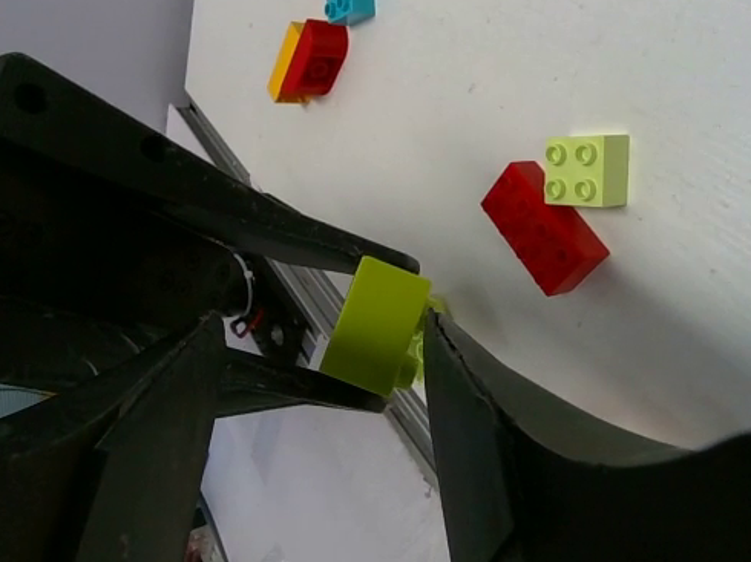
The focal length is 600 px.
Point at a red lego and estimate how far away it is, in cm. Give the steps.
Position in the image: (552, 239)
Edge pixels: (501, 178), (582, 279)
Size in the image = √((582 - 501)² + (279 - 178)²) = 129 px
True size ≈ 6.5 cm
Distance = focal length × true size / size in the image = 600 × 6.5 / 129 = 30.2 cm
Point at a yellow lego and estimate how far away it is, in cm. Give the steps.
Position in the image: (586, 173)
Edge pixels: (546, 170), (627, 170)
Size in the image = 627 - 546 = 81 px
True size ≈ 3.5 cm
Distance = focal length × true size / size in the image = 600 × 3.5 / 81 = 25.9 cm
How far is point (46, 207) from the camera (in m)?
0.167
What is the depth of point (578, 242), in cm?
28.0
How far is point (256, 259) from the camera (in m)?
0.593
